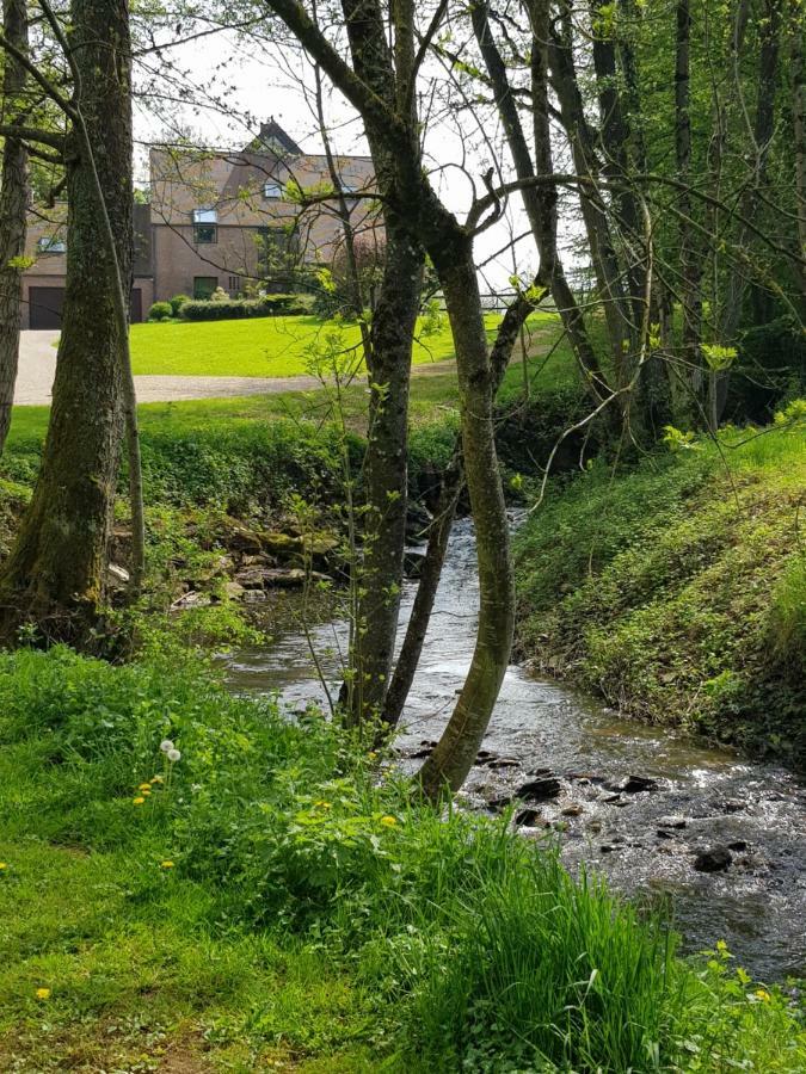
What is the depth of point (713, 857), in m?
6.484
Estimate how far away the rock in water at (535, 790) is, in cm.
782.2
